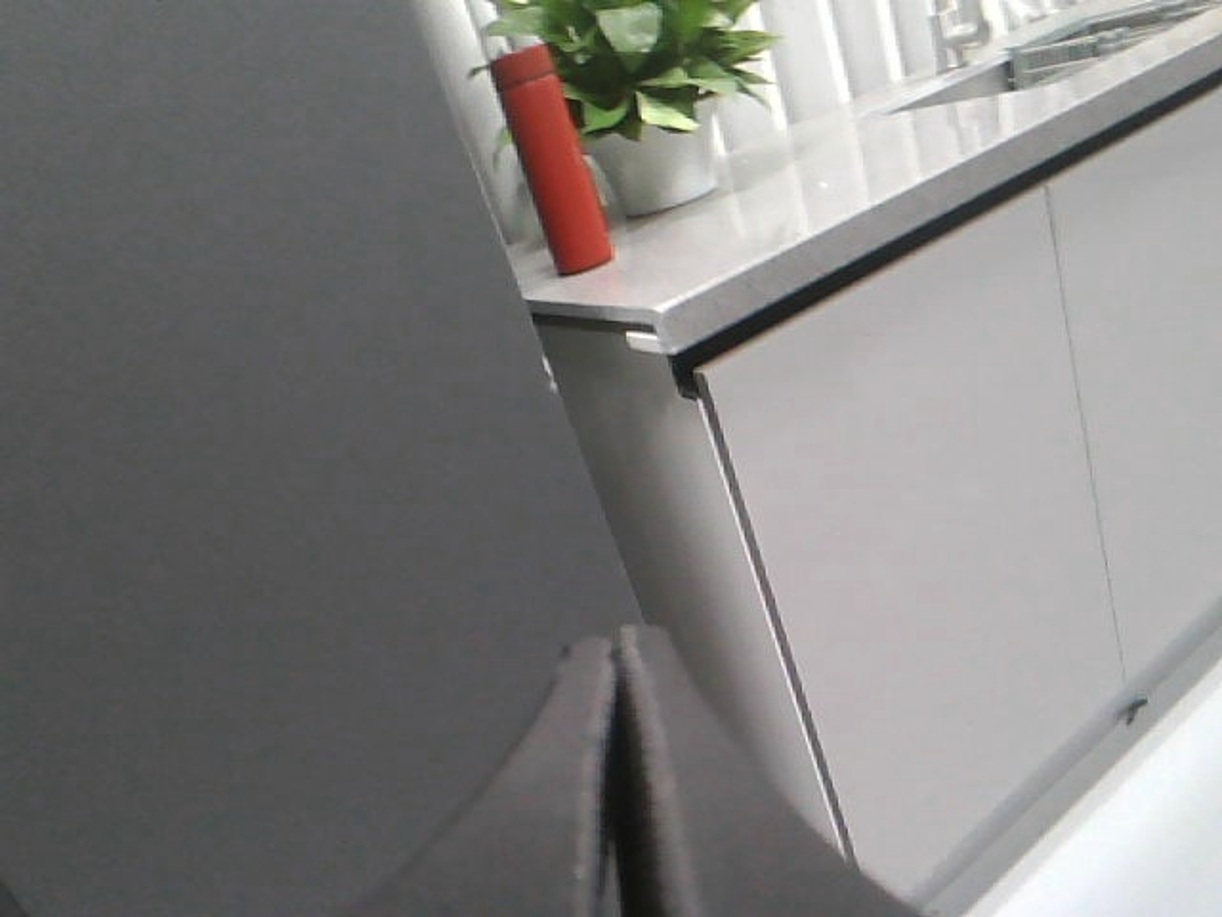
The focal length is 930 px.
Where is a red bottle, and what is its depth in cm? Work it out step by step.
Location: (556, 161)
Edge pixels: (523, 169), (581, 149)
Size in pixels = sqrt((581 - 523)^2 + (169 - 149)^2) = 61 px
Physical size ≈ 7.4 cm
Distance = focal length * physical size / size in pixels = 930 * 7.4 / 61 = 112.8 cm
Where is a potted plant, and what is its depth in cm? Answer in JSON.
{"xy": [640, 79], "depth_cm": 131.7}
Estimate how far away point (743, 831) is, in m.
0.072
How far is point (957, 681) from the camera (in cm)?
113.2
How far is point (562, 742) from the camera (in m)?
0.086
